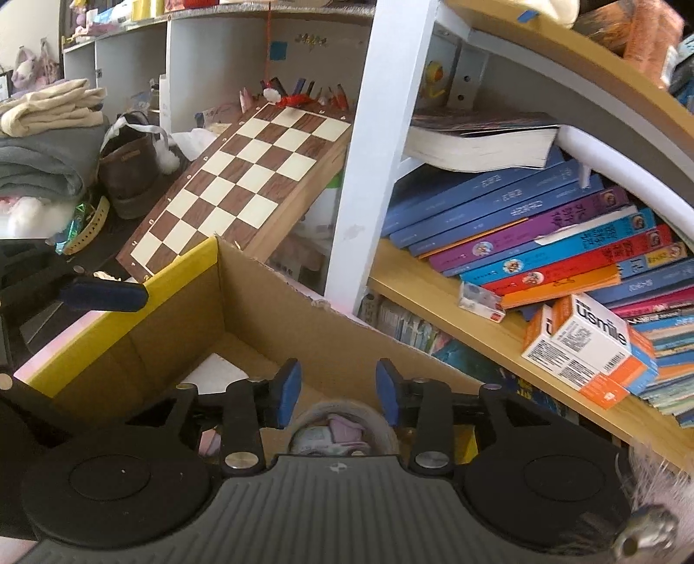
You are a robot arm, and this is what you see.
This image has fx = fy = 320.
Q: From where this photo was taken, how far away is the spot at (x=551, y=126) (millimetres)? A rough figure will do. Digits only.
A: 187
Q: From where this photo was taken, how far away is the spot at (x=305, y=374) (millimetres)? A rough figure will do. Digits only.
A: 274
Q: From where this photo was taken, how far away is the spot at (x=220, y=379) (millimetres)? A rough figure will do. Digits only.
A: 246
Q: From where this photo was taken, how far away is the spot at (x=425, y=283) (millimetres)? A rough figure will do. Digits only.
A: 354
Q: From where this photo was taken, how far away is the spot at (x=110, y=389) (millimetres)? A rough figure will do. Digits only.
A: 188
